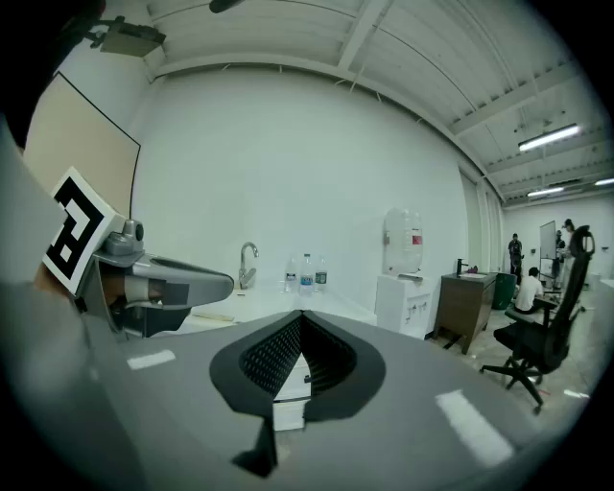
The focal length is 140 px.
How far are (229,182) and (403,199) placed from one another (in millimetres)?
1383

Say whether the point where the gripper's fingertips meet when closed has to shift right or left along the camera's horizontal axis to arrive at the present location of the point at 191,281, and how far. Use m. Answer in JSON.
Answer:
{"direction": "left", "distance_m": 0.097}

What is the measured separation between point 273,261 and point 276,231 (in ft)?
0.596

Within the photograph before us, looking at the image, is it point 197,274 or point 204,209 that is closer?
point 197,274

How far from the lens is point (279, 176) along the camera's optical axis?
0.892 m

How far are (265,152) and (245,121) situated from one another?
1.146ft

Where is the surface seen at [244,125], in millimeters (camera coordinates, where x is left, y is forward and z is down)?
(467, 846, -869)

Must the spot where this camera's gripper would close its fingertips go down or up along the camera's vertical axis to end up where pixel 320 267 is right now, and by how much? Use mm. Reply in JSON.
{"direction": "down", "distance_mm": 85}

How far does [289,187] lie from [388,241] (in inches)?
31.24

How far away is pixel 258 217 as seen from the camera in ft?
2.786

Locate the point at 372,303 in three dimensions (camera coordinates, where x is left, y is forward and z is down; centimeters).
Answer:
(-49.5, 99.8, 46.3)

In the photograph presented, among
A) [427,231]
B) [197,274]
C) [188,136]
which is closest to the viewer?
[197,274]

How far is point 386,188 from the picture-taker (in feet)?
3.569

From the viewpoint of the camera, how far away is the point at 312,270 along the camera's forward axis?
2.610ft

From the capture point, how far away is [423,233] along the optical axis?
3.844 feet

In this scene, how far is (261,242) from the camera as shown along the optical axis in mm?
846

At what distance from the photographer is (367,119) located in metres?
1.113

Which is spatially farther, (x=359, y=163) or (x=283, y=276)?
(x=359, y=163)

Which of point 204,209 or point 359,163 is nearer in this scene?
point 204,209

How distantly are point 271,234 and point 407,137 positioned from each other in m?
1.796

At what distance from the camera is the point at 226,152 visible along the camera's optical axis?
2.676ft

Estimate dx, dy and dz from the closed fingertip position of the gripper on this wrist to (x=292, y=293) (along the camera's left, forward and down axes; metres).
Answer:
(0.078, 0.675, 0.235)

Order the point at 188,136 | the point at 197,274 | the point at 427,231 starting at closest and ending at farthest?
1. the point at 197,274
2. the point at 188,136
3. the point at 427,231

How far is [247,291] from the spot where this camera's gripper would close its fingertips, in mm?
774

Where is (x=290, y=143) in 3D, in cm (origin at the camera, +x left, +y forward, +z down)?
(12.3, 91.9, -71.4)

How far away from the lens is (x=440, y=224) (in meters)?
1.255

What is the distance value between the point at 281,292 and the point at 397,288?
0.723 m
